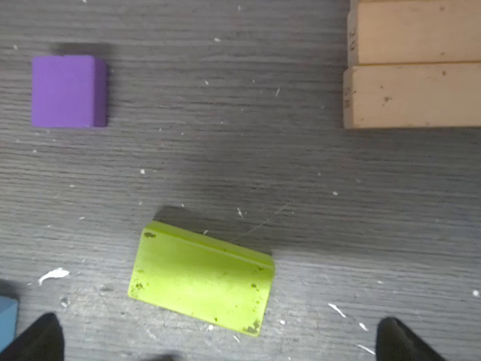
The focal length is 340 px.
Tap the purple wood cube @ (68, 91) on its right side, camera view. Does the purple wood cube @ (68, 91) end up farther or closer, relative to the lime green rectangular wood block @ (201, 277)?
Farther.
Measuring each object's horizontal distance from the right edge of the image, which is farther, the lime green rectangular wood block @ (201, 277) or the purple wood cube @ (68, 91)?
The purple wood cube.
